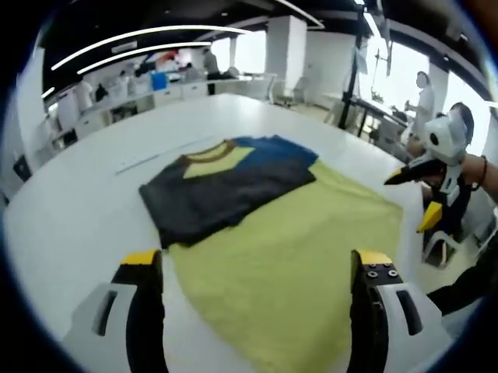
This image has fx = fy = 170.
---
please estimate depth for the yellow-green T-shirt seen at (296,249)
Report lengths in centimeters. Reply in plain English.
Close to 19.0 cm.
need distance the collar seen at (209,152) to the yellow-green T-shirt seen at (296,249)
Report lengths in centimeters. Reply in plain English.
I get 27.3 cm.
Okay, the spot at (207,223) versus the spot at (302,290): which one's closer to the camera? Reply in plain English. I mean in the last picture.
The spot at (302,290) is nearer.
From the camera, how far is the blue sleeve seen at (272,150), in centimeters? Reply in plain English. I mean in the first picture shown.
Approximately 37.4 cm.
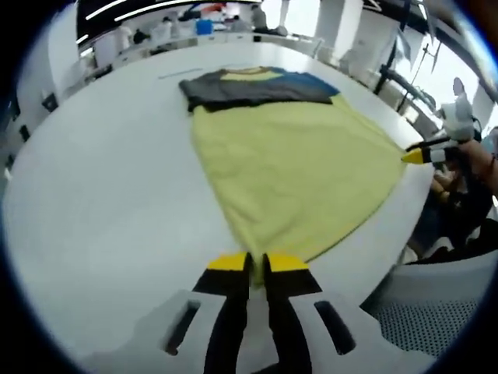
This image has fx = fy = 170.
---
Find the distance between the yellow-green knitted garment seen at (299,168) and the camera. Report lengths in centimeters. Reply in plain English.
About 17.6 cm from the camera.
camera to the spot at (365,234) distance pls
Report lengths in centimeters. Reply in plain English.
Maybe 13.6 cm.
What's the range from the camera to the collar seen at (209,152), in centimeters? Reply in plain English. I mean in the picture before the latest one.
Close to 35.7 cm.
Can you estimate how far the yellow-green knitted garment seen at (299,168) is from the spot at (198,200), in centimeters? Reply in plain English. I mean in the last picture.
Just about 11.1 cm.
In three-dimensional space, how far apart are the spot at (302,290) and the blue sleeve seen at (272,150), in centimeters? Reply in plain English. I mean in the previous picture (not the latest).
approx 29.7 cm
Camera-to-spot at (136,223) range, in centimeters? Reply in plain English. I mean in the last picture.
That's 12.0 cm.
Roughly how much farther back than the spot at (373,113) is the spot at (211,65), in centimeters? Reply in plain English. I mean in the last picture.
About 6.0 cm further away.
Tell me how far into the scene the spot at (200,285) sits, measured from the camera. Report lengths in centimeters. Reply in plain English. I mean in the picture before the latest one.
Approximately 14.6 cm.
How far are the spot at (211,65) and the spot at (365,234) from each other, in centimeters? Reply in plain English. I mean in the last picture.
Around 52.8 cm, point to point.
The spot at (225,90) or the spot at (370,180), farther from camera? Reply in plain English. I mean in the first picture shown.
The spot at (225,90) sits farther back.
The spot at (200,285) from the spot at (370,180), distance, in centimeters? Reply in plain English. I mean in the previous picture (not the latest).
That's roughly 38.6 cm.
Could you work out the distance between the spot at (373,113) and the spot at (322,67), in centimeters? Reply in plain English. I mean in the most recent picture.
That's roughly 39.2 cm.
